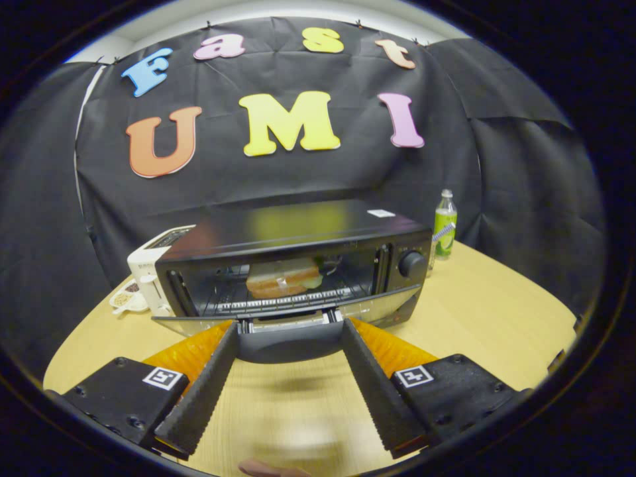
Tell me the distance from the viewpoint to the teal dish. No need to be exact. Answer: I can't find the teal dish in this picture.
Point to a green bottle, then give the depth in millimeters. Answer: (442, 220), 480 millimetres
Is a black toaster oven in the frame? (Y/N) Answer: Y.
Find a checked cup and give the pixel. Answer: This image doesn't seem to have a checked cup in it.
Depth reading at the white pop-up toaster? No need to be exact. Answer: About 261 millimetres.
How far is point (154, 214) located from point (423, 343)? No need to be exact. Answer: About 841 millimetres.
